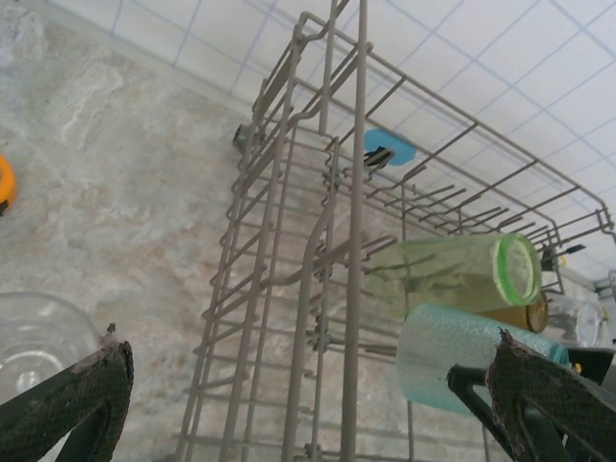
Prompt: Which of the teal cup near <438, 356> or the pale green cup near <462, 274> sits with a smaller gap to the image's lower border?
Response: the teal cup

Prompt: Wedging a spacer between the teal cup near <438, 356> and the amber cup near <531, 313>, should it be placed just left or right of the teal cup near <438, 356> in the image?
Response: right

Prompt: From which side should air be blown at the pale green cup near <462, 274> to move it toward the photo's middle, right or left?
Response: right

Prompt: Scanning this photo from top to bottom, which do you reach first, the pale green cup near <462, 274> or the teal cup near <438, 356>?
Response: the pale green cup

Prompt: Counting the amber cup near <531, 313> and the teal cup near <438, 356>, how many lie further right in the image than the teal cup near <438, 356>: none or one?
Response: one

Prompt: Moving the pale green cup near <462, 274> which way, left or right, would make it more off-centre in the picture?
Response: right

